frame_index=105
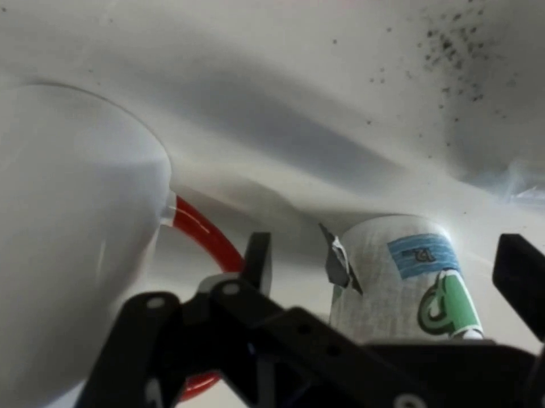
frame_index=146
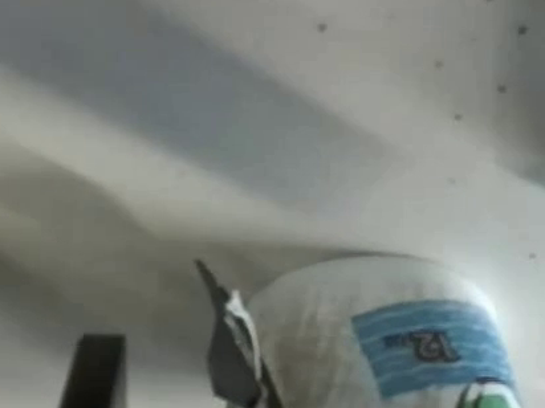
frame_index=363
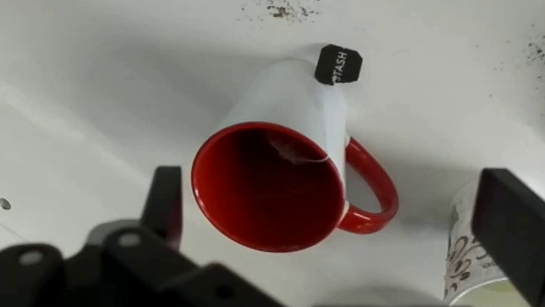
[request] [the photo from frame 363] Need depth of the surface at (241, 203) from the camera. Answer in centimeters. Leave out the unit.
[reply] 34.2
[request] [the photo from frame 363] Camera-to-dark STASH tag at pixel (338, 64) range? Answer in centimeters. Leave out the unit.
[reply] 36.9
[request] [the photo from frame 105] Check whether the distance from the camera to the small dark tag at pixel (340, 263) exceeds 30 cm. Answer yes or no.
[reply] No
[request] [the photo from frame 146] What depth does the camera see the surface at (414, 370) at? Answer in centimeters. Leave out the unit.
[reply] 18.6
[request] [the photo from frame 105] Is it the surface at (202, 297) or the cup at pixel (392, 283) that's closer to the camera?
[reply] surface at (202, 297)
